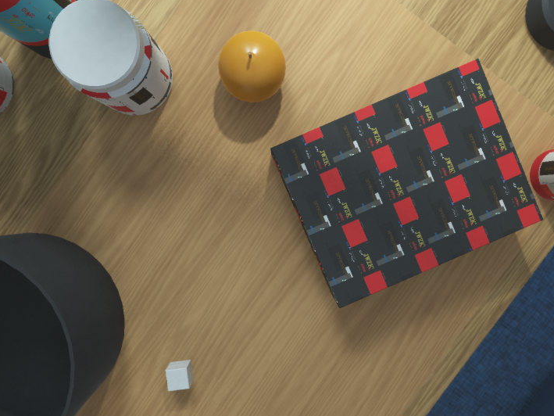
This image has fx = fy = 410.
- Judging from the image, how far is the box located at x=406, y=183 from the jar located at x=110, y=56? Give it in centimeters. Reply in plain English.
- About 27.6 cm.
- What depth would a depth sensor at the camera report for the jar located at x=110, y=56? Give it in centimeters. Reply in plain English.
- I'd estimate 33.2 cm.
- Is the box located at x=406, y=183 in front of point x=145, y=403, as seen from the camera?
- yes
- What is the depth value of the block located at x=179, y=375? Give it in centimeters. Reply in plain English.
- Maybe 41.9 cm.
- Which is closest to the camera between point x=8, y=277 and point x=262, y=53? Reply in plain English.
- Point x=262, y=53 is nearer.
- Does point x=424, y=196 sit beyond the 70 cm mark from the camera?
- no
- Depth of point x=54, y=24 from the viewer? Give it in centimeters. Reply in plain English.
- Close to 33.2 cm.
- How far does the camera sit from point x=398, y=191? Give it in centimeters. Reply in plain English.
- I'd say 37.8 cm.
